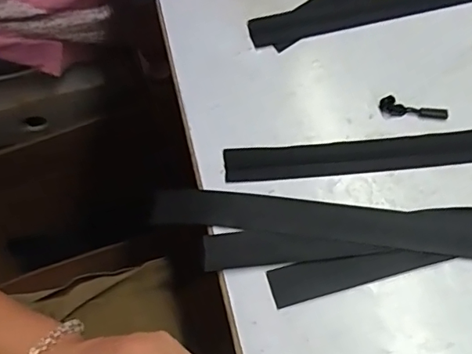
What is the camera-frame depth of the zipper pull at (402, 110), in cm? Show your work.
Edges: (377, 106), (448, 111)
Physical size across the view: about 6.1 cm
Apparent size = sqrt((448 - 377)^2 + (111 - 106)^2) = 71 px
Focal length: about 500 px
Distance from the camera = focal length * physical size / apparent size = 500 * 6.1 / 71 = 43.0 cm
